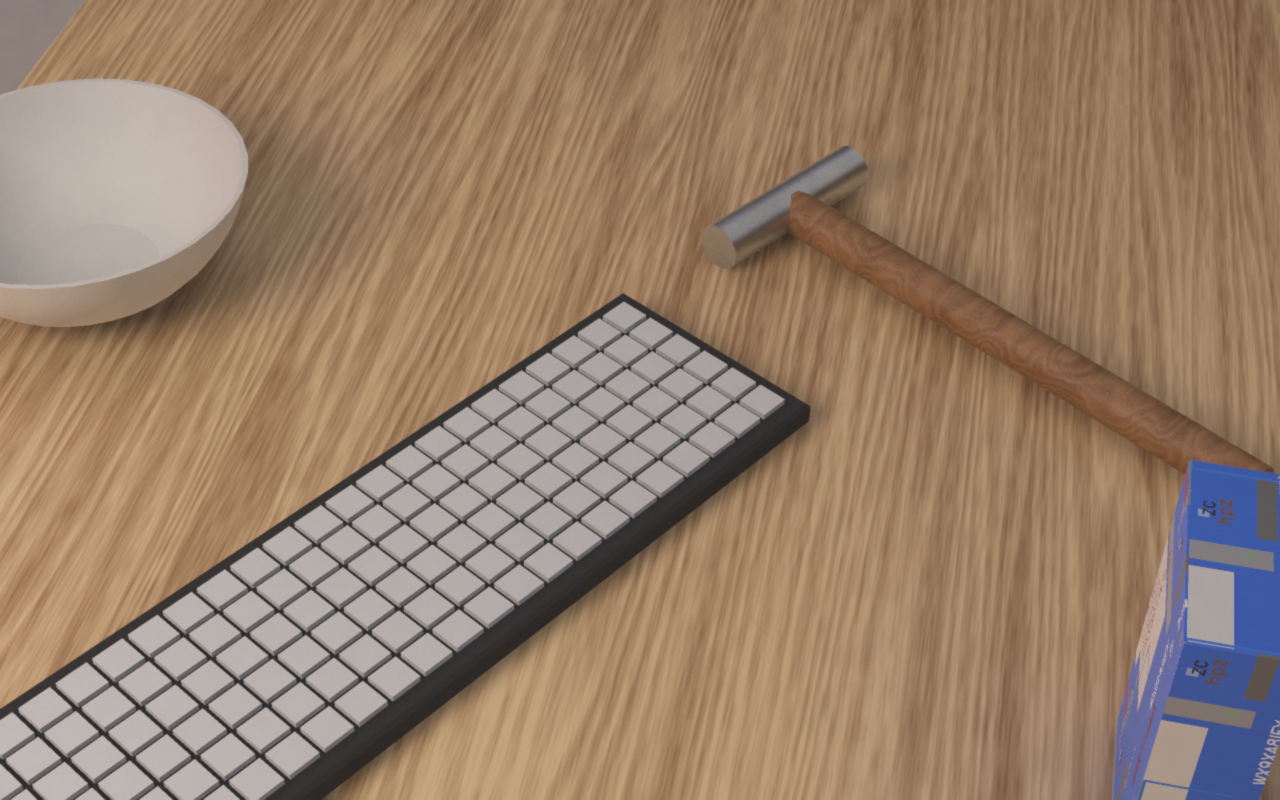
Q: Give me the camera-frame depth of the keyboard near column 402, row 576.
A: about 91.2 cm
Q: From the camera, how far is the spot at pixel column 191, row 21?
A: about 128.9 cm
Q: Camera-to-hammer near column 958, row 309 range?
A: about 105.1 cm
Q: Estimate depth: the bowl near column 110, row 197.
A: about 113.3 cm
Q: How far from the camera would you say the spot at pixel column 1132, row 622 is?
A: about 92.0 cm
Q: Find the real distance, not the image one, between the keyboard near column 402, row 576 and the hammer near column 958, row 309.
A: about 33.4 cm
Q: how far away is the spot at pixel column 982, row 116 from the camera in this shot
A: about 122.1 cm
